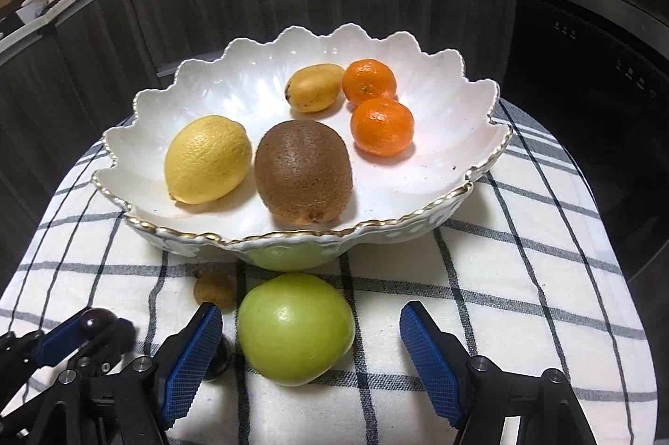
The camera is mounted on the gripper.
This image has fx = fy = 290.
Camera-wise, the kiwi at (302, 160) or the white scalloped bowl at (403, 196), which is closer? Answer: The kiwi.
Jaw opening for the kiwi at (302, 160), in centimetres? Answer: Roughly 5.1 cm.
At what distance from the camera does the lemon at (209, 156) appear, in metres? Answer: Roughly 0.157 m.
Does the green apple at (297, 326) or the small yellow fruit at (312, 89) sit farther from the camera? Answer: The small yellow fruit.
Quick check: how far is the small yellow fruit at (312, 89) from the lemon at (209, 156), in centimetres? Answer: Roughly 11.6 cm.
